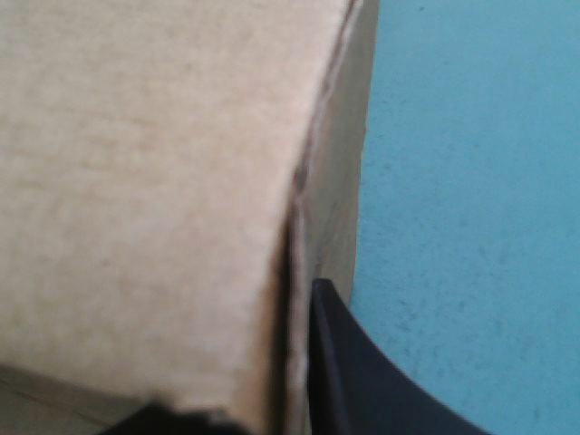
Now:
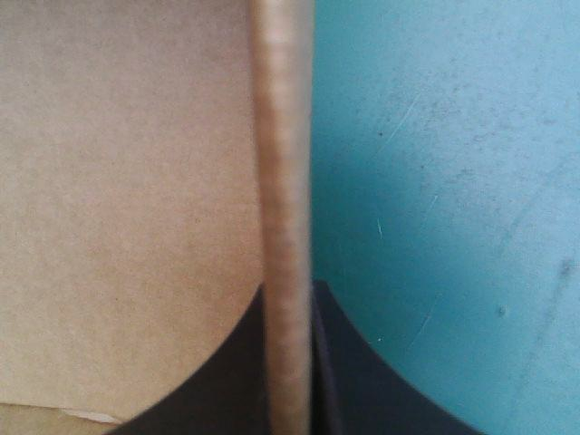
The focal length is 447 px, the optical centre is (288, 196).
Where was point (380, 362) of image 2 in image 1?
on the gripper
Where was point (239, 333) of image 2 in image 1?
on the gripper
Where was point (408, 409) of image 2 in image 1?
on the gripper
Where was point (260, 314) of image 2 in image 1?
on the gripper
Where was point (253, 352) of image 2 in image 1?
on the gripper
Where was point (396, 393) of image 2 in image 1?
on the gripper
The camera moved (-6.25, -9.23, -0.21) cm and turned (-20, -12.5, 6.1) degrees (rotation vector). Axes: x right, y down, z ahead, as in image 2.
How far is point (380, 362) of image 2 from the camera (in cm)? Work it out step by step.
Same point in image 1: it moves with the camera, so can't triangulate
Estimated depth: about 8.2 cm
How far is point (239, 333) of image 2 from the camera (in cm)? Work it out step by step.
Same point in image 1: it moves with the camera, so can't triangulate
Estimated depth: about 9.1 cm
